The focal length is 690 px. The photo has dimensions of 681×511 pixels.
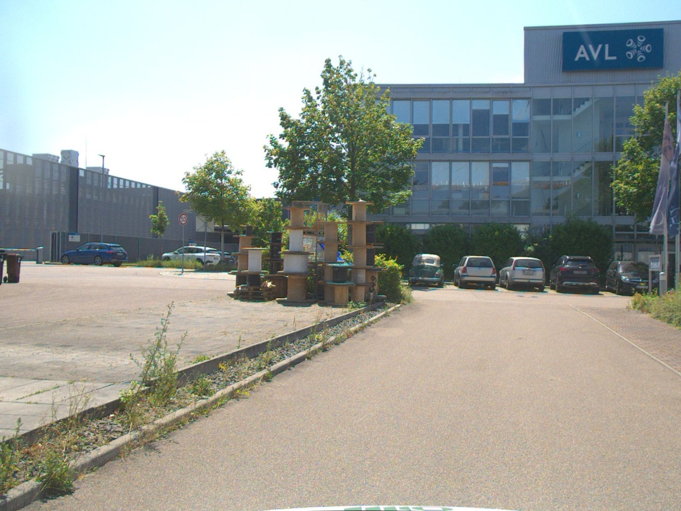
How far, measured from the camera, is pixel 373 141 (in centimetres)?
3114

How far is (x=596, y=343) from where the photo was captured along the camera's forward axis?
12309 millimetres

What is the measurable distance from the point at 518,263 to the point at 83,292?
62.3 feet

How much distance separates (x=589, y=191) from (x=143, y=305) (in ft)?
104

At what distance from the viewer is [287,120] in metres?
32.7

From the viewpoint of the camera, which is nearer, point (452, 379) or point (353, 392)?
point (353, 392)

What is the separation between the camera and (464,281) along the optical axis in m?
31.8

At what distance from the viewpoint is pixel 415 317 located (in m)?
17.6

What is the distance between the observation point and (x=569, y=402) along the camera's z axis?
7350 millimetres

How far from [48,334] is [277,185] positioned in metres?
22.0

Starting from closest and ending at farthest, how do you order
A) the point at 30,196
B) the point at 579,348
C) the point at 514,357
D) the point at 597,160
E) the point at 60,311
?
the point at 514,357 < the point at 579,348 < the point at 60,311 < the point at 597,160 < the point at 30,196

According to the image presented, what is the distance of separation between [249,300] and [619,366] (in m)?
12.2

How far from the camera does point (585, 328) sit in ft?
48.9

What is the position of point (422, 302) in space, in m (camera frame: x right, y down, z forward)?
(2.64, 1.44, 22.07)

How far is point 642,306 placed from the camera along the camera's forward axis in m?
21.4

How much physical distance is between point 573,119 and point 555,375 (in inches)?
1375

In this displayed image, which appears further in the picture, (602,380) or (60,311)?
(60,311)

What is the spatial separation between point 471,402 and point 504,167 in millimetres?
36755

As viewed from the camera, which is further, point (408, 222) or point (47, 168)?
point (47, 168)

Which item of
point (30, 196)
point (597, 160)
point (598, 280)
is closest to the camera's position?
point (598, 280)

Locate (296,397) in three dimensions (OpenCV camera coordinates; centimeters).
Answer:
(-50, 153, 782)

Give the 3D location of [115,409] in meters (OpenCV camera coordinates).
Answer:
(-1.91, 1.24, 5.89)

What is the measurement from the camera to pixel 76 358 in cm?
890
